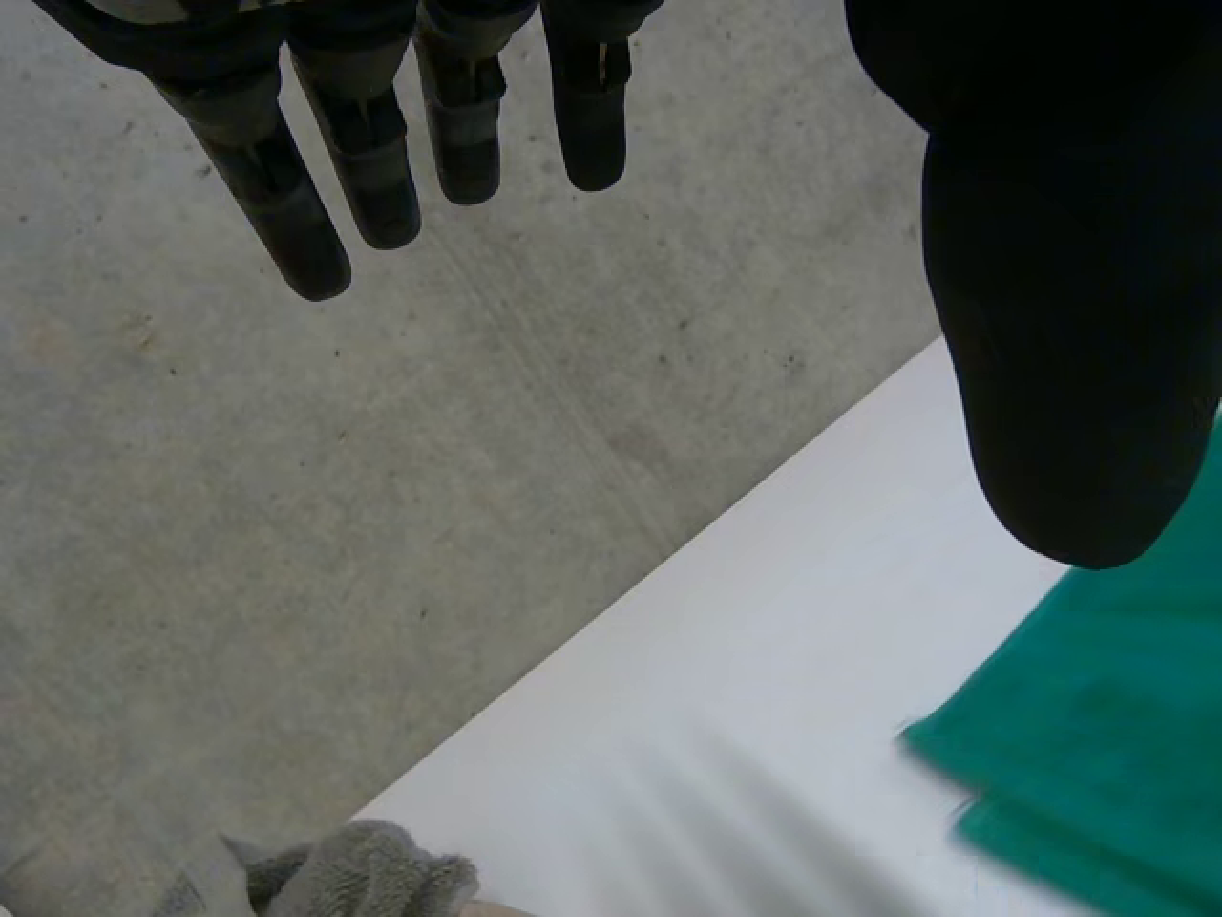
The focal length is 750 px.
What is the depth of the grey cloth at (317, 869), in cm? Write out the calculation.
True size ≈ 12.8 cm
Opposite edges: (195, 869), (474, 869)
Apparent size = 474 - 195 = 279 px
Distance = focal length * true size / apparent size = 750 * 12.8 / 279 = 34.4 cm
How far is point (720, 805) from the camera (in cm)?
34.7
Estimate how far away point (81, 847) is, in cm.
56.7
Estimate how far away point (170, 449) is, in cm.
58.2
